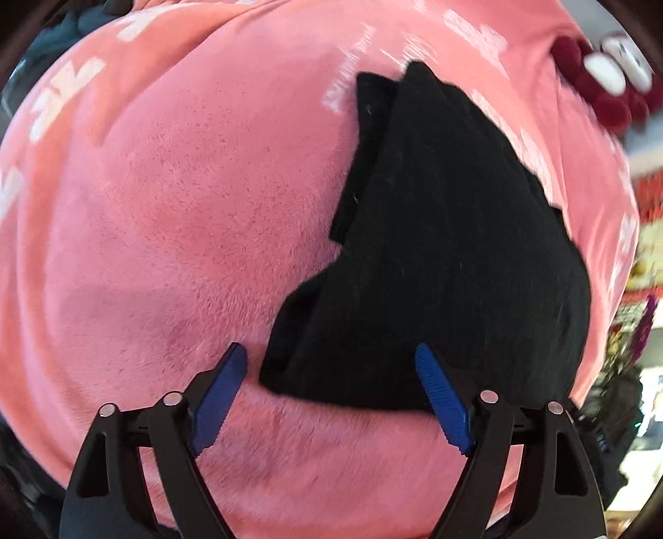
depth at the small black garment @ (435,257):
5.4 inches
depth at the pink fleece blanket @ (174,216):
4.2 inches
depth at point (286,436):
4.3 inches
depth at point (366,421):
4.8 inches
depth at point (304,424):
4.4 inches
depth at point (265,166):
4.9 inches
